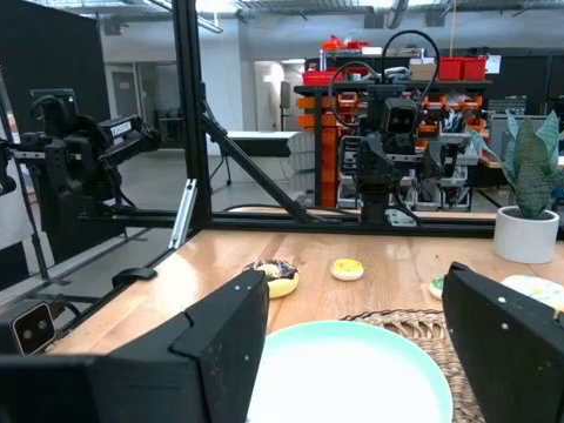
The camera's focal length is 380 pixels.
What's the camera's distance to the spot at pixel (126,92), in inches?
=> 182.6 in
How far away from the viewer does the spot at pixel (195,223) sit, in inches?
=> 31.2 in
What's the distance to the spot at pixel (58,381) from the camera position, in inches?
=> 1.5 in
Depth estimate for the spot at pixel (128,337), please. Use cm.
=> 43.1 cm
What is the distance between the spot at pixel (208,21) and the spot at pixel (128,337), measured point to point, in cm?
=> 482.1 cm
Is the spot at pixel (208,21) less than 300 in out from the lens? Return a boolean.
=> True
